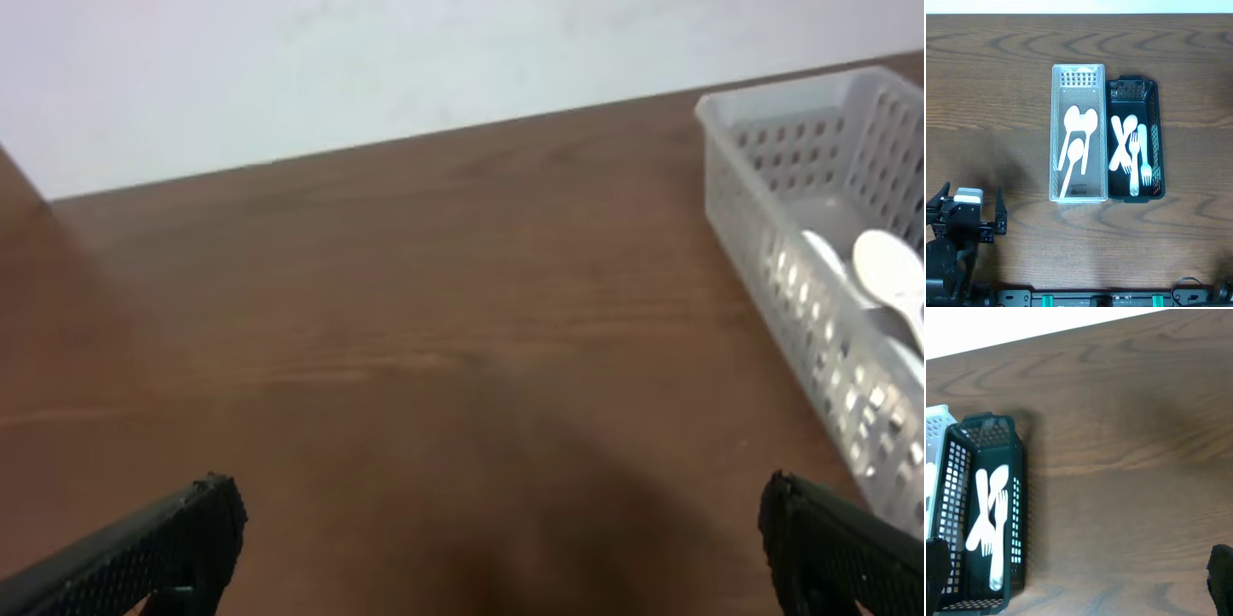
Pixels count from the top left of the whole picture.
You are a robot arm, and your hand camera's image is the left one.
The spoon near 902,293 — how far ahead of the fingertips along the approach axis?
22.6 centimetres

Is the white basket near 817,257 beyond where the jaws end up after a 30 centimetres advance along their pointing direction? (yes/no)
no

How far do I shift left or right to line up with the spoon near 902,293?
24.1 centimetres to the right

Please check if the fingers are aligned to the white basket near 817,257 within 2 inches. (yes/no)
no

